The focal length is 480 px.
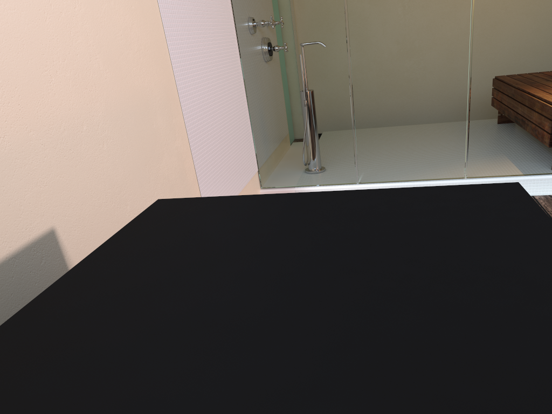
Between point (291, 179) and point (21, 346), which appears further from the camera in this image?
point (291, 179)

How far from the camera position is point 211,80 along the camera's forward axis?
2.48 m

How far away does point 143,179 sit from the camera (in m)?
1.73

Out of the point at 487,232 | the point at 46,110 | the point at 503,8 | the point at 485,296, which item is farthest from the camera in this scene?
the point at 503,8

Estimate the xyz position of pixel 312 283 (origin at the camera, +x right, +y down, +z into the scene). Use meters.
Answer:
(0.05, 0.08, 0.68)

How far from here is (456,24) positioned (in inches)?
106

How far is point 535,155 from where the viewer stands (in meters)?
2.90

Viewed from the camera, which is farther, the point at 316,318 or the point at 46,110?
the point at 46,110

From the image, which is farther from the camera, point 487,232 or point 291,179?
point 291,179

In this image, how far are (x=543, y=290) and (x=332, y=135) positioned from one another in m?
2.58

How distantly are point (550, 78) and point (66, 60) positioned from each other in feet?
8.45

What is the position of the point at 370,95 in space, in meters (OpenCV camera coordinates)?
(0.58, -0.80, 2.94)

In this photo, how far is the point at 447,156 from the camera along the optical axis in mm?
3005

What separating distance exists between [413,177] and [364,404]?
9.22ft

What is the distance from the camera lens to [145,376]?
535 millimetres

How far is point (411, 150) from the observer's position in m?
3.03

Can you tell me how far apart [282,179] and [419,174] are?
2.96ft

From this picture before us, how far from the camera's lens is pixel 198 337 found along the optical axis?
0.59 m

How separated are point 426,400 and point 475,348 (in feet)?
0.32

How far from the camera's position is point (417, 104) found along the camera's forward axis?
2.91 m

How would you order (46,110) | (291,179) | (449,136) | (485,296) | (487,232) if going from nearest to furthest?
(485,296)
(487,232)
(46,110)
(449,136)
(291,179)

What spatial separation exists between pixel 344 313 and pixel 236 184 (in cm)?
224

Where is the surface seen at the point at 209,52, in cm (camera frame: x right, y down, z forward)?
(-34, -90, 247)
